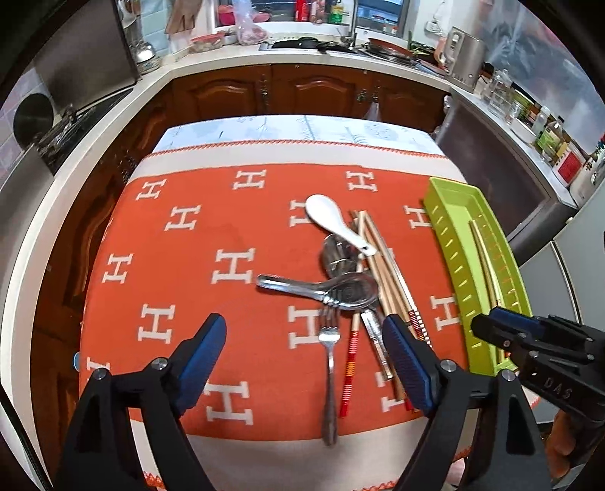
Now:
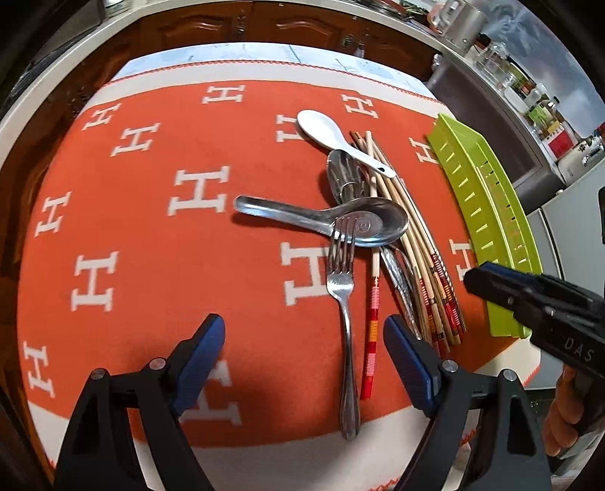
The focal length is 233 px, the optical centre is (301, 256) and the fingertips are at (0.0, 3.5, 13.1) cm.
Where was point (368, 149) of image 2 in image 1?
[360, 229]
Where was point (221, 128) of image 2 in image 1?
[248, 214]
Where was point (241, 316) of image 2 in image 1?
[259, 354]
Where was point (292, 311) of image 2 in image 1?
[293, 352]
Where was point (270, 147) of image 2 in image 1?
[285, 231]
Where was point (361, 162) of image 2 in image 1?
[351, 243]
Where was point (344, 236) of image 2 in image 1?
[333, 302]
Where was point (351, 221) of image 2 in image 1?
[340, 290]
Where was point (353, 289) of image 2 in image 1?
[338, 339]
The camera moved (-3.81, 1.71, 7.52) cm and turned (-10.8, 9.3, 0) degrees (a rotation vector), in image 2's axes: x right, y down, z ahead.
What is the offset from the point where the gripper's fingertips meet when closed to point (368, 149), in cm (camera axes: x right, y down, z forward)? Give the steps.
Same point in image 1: (360, 229)
Lens distortion: too large to triangulate
Depth by eye ≈ 20.2 cm
Right of the camera ≈ 6.5 cm
Down from the camera ≈ -10.4 cm
Offset = (right, down, depth) - fingertips = (6.5, -10.4, 20.2) - (0.0, 3.5, 13.1) = (6.5, -13.9, 7.1) cm
Between the fingers? no
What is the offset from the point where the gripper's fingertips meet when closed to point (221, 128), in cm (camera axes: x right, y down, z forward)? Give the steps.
Same point in image 1: (248, 214)
Lens distortion: too large to triangulate
Depth by eye ≈ 19.7 cm
Right of the camera ≈ -8.0 cm
Down from the camera ≈ -12.8 cm
Offset = (right, down, depth) - fingertips = (-8.0, -12.8, 19.7) - (0.0, 3.5, 13.1) = (-8.0, -16.3, 6.6) cm
Between the fingers? no
